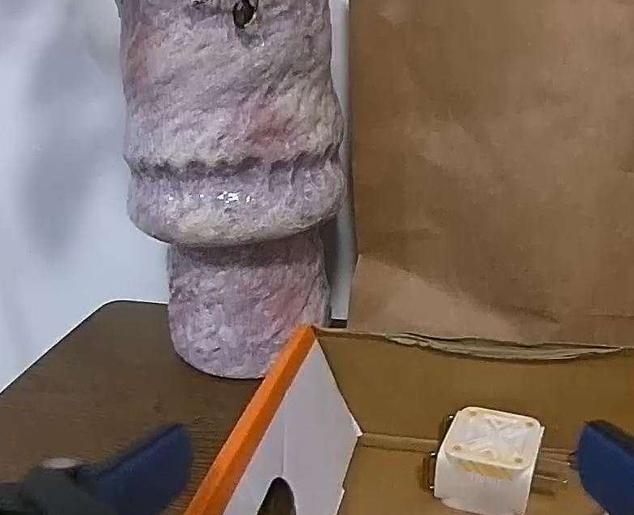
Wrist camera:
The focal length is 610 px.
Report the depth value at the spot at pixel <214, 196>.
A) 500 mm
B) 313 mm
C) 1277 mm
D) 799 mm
B)
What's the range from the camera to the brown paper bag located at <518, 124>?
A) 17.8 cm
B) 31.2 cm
B)
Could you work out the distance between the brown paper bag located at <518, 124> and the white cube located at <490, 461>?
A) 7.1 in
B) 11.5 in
A)
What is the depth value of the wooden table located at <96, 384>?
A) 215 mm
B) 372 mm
B)
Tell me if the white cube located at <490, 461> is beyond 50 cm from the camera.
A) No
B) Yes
A)
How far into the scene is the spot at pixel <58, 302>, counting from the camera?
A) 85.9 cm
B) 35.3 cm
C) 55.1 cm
C)
